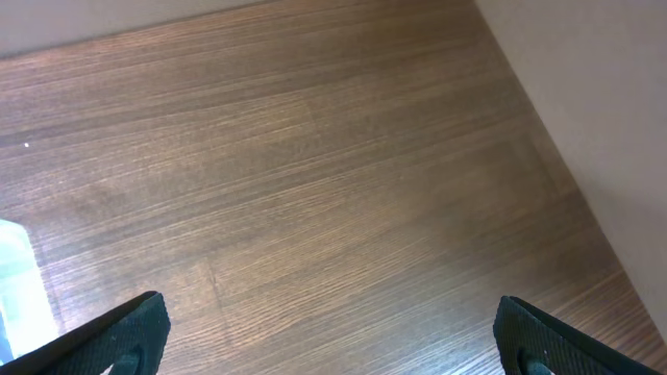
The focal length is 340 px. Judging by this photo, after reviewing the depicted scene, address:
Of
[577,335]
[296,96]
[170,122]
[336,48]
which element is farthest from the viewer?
[336,48]

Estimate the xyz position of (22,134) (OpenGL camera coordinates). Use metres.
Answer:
(-0.322, 0.054, -0.350)

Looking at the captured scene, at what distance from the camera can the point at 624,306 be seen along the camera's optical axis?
43.2 centimetres

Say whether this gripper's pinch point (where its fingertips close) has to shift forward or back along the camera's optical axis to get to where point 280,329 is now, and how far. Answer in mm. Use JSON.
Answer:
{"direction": "forward", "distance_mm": 255}

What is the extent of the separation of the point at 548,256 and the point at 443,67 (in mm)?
289

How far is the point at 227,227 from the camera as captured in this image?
0.366 meters

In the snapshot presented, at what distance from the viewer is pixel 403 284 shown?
38.5cm

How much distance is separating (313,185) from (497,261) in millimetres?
246

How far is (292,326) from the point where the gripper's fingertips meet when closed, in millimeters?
284

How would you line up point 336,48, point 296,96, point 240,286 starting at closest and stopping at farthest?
point 240,286
point 296,96
point 336,48

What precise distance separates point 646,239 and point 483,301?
222mm

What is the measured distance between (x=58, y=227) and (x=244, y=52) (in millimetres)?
280

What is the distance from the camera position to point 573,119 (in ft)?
1.456

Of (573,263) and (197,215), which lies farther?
(573,263)

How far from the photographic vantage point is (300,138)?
0.408m

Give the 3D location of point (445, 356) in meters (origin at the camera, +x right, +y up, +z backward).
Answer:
(0.128, -0.190, -0.373)

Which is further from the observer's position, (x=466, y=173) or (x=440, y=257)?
(x=466, y=173)

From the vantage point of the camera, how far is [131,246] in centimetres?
34.3

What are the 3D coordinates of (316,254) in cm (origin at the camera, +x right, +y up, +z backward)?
(-1.6, -7.6, -37.6)

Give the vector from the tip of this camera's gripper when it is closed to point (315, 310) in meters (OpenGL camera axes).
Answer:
(-0.016, -0.098, -0.266)

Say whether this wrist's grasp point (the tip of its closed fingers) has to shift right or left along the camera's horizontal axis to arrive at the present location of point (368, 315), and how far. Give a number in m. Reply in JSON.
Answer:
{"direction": "right", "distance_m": 0.042}

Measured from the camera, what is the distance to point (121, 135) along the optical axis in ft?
1.210

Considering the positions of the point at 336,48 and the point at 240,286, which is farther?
the point at 336,48

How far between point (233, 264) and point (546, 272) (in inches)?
15.04

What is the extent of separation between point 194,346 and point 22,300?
0.164 meters

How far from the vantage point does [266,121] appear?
40.5cm

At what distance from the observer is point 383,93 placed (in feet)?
1.460
